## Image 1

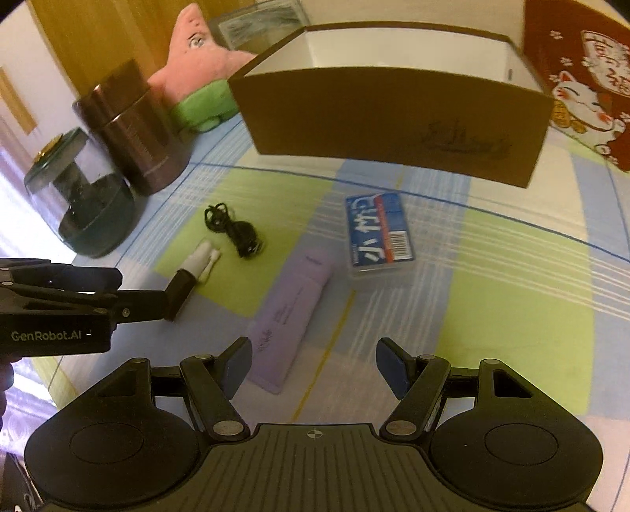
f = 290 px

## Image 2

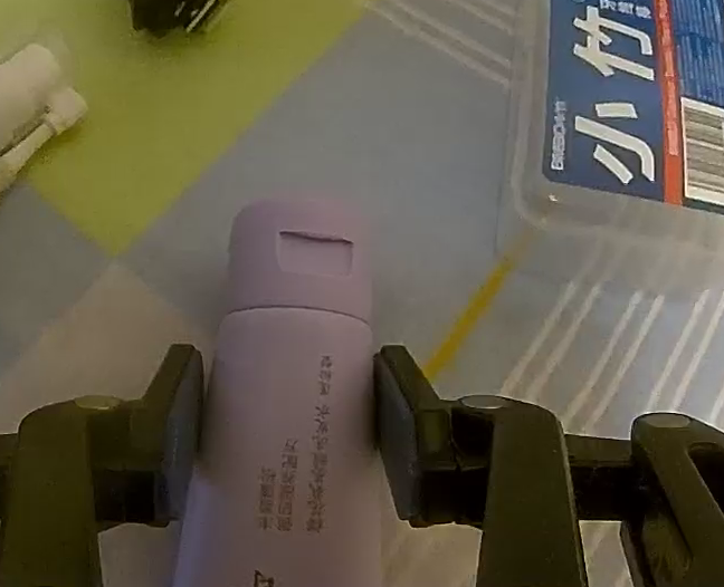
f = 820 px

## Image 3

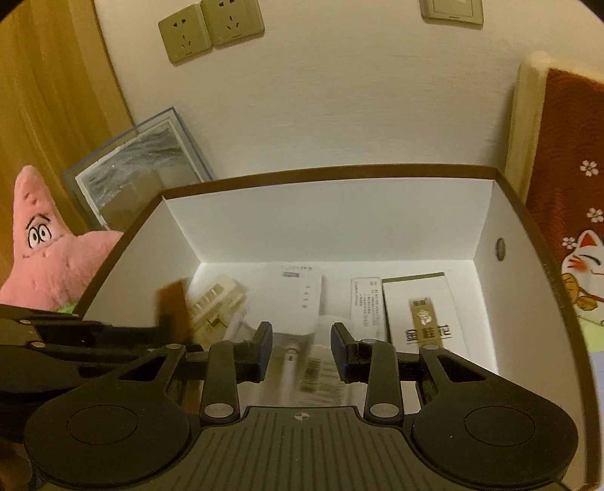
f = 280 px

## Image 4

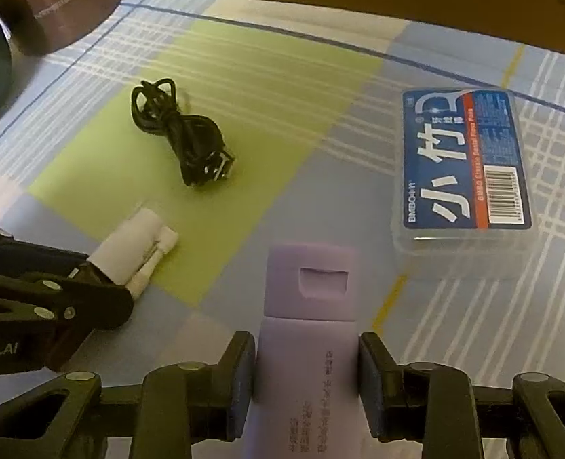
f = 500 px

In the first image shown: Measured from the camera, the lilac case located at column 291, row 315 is 21 centimetres away.
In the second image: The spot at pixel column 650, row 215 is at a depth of 16 centimetres.
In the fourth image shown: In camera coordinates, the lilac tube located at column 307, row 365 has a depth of 12 centimetres.
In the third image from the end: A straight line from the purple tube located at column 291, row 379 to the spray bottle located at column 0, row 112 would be 11 centimetres long.
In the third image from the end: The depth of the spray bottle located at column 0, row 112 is 18 centimetres.
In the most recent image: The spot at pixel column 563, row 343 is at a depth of 17 centimetres.
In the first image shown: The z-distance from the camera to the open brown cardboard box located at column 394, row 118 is 25 centimetres.
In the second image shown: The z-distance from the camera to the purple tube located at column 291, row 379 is 13 centimetres.
